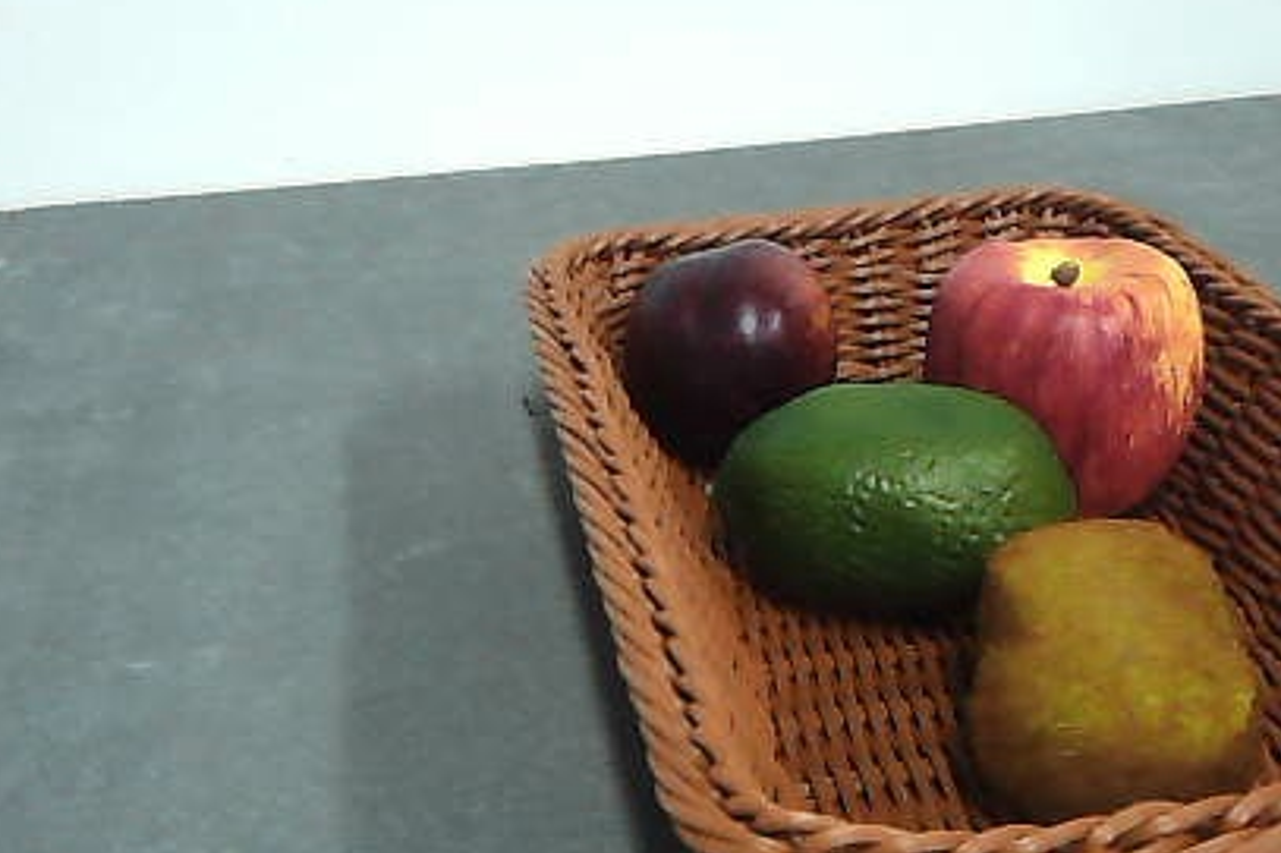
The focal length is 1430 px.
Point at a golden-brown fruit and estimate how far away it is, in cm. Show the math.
Location: (1112, 665)
Edge pixels: (970, 682), (1248, 647)
Size in the image = √((1248 − 970)² + (682 − 647)²) = 280 px
True size ≈ 5.1 cm
Depth = focal length × true size / size in the image = 1430 × 5.1 / 280 = 26.0 cm
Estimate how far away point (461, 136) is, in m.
0.69
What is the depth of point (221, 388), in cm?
50.0
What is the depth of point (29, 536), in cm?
41.8
